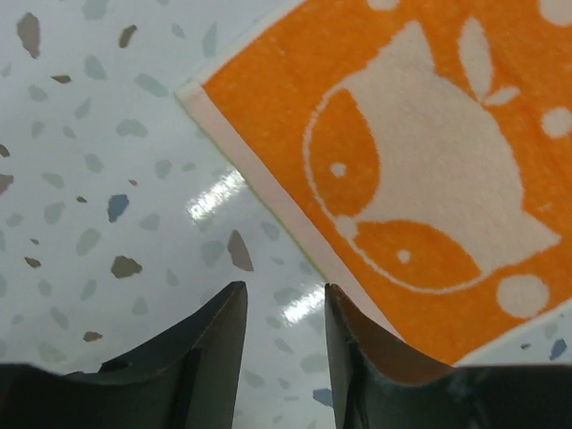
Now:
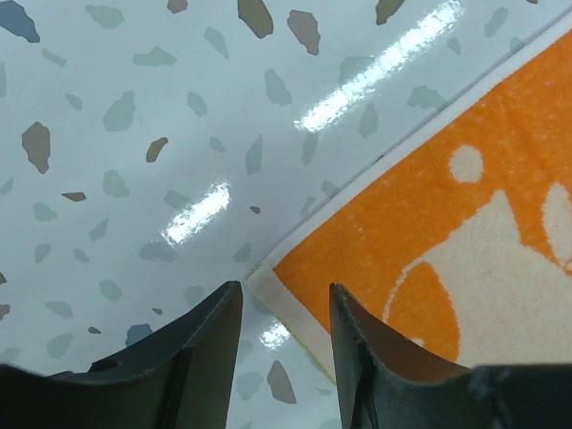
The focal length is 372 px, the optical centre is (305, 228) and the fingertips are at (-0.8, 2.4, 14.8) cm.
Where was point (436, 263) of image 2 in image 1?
[355, 90]
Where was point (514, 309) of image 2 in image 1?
[432, 141]
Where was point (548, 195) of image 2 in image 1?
[463, 29]
